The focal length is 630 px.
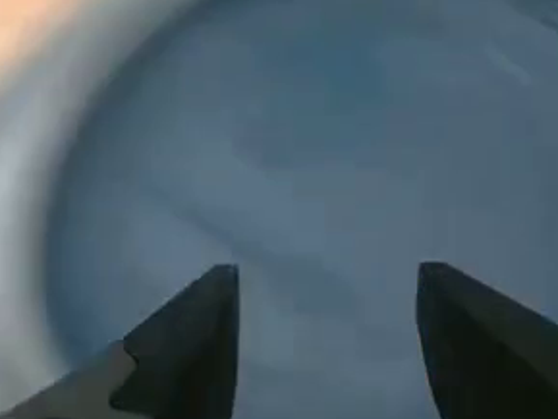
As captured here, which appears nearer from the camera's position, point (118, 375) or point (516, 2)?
point (118, 375)

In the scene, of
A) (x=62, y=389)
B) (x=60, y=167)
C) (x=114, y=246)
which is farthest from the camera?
(x=60, y=167)

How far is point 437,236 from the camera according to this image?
0.211m

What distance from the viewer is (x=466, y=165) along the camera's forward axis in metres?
0.220

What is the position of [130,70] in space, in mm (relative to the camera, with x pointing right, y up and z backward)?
(-72, 68, -298)

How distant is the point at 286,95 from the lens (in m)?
0.266

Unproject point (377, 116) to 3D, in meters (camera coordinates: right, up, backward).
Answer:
(0.039, 0.037, -0.246)

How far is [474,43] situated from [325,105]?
0.063 metres

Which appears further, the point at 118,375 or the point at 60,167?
the point at 60,167

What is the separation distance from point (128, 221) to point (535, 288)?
6.11 inches

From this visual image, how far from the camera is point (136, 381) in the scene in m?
0.064

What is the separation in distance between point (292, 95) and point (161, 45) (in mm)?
80

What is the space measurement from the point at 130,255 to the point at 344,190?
0.088 meters

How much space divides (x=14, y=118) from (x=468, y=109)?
22.2 cm

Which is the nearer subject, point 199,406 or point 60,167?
point 199,406

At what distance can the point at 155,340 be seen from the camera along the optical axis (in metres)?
0.074

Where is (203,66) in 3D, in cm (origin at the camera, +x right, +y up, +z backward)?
(-3.6, 6.7, -28.9)

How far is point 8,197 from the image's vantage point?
0.285 m

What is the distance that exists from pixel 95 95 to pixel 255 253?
0.421 feet

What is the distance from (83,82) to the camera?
311mm

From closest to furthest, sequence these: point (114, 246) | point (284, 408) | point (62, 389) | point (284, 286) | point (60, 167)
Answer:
point (62, 389)
point (284, 408)
point (284, 286)
point (114, 246)
point (60, 167)

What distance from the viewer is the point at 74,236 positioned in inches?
10.24

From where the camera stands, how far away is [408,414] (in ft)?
0.582
